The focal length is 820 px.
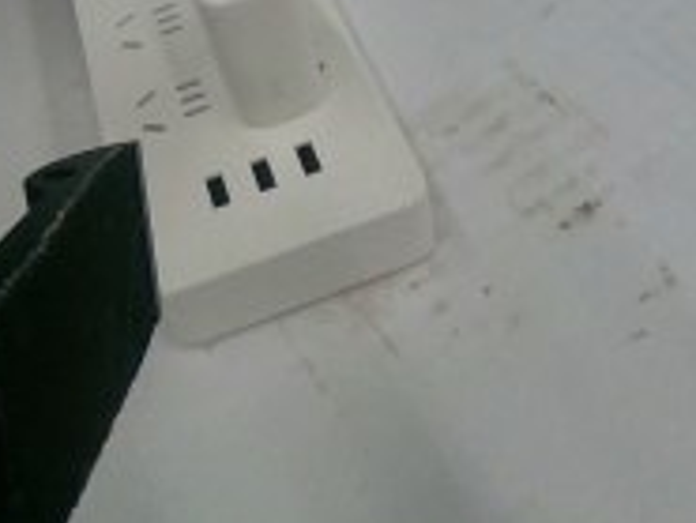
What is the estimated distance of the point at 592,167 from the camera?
0.850 ft

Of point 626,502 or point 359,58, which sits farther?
point 359,58

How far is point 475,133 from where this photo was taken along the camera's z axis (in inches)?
10.79

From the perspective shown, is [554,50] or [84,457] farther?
[554,50]

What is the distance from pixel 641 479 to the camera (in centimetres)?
20.5

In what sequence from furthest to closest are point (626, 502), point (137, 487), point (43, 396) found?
point (137, 487) → point (626, 502) → point (43, 396)

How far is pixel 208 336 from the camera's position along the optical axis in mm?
240

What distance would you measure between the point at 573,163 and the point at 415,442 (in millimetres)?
106

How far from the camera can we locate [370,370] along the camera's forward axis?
23.3 centimetres

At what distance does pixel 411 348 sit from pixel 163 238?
76 mm

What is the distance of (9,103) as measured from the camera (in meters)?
0.317

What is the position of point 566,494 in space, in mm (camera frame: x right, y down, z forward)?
(55, 59, 206)

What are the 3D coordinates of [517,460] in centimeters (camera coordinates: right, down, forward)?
(4.4, 5.2, 21.2)

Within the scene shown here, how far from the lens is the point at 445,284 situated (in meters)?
0.244

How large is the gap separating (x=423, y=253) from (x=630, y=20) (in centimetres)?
12.8

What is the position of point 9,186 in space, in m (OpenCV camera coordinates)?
(-0.119, -0.027, 0.293)

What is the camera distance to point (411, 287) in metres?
0.245

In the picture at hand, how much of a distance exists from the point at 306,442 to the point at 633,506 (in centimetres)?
8.6

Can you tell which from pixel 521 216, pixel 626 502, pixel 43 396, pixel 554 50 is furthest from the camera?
pixel 554 50

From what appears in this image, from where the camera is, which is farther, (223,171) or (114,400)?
(223,171)

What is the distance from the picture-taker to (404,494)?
0.696 ft

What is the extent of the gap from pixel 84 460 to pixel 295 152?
0.526 ft

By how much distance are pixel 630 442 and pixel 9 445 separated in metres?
0.171
